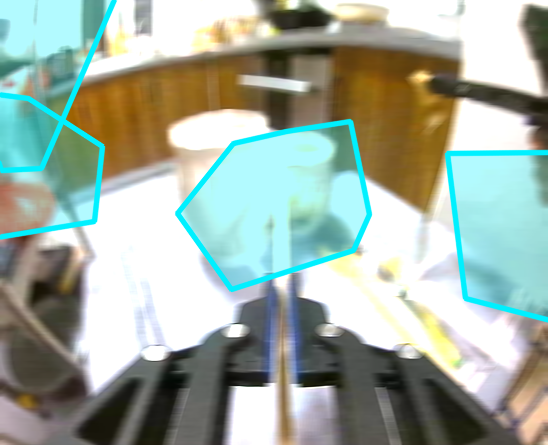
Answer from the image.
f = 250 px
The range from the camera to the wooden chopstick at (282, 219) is sixteen centimetres.
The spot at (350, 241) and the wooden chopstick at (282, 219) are sixteen centimetres apart.
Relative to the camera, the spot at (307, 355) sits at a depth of seven centimetres.
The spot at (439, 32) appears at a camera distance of forty centimetres.
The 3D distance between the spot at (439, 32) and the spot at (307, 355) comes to seventy-five centimetres.
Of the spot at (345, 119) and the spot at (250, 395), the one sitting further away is the spot at (345, 119).
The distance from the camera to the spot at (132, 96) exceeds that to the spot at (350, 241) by ninety centimetres.
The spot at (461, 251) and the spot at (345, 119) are fifty-two centimetres apart.
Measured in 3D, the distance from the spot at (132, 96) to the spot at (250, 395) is one hundred fifty-eight centimetres.
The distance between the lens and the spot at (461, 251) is twenty-six centimetres.
